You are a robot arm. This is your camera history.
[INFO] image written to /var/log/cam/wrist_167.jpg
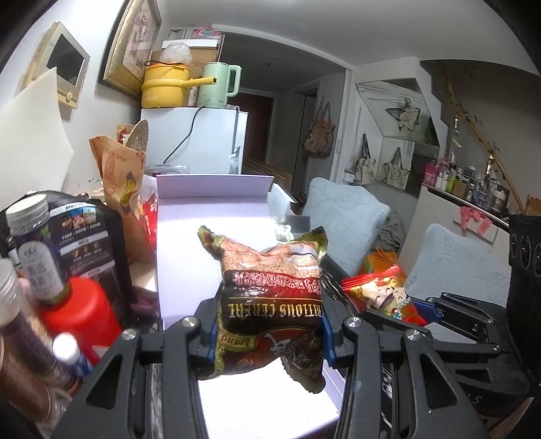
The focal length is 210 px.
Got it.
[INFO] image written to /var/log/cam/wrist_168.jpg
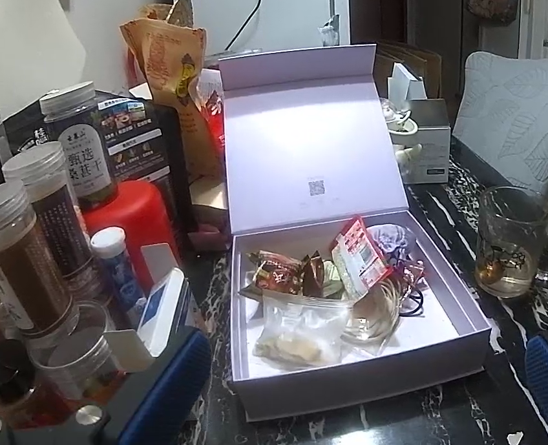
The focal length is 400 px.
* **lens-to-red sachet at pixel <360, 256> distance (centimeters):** 41.1
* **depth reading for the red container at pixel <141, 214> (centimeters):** 37.3
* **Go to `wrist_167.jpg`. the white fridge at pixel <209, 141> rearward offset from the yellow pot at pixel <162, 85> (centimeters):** 21.8
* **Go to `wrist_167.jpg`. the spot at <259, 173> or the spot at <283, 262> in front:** spot at <283, 262>
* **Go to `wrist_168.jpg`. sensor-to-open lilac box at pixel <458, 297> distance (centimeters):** 35.6
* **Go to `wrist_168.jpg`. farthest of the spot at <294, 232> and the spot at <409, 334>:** spot at <294, 232>
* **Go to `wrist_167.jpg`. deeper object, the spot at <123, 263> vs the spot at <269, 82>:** spot at <269, 82>
